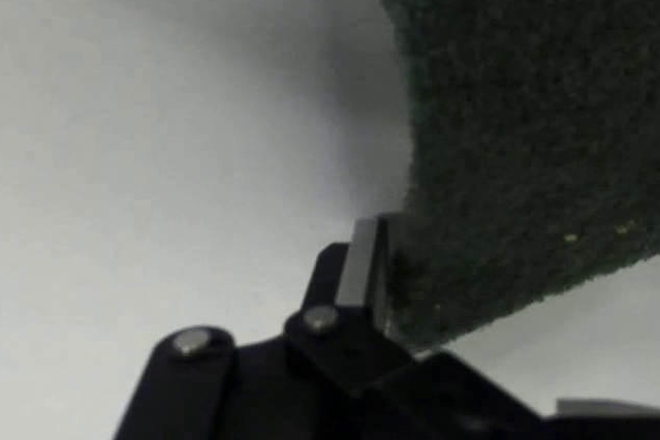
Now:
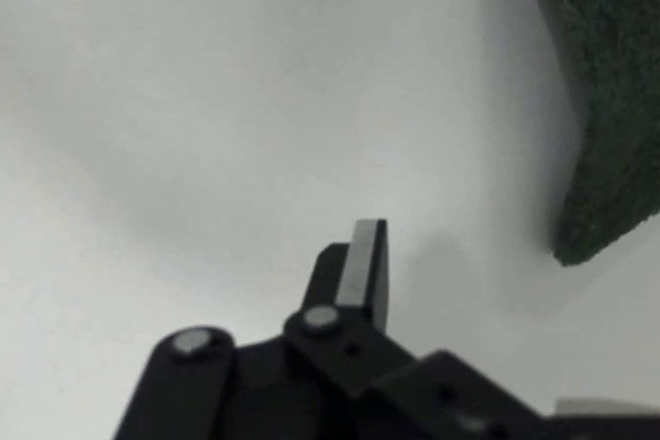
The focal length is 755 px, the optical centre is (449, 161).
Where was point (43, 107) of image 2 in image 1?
out of view
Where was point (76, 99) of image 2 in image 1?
out of view
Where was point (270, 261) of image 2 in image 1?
[227, 204]
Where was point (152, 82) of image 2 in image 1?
out of view
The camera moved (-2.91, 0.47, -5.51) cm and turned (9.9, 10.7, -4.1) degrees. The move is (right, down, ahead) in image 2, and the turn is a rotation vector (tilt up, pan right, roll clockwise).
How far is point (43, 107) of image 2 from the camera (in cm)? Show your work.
In image 1: out of view, so can't triangulate
Depth by eye ≈ 16.0 cm
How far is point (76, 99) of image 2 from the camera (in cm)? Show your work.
In image 1: out of view, so can't triangulate
Depth by eye ≈ 16.3 cm
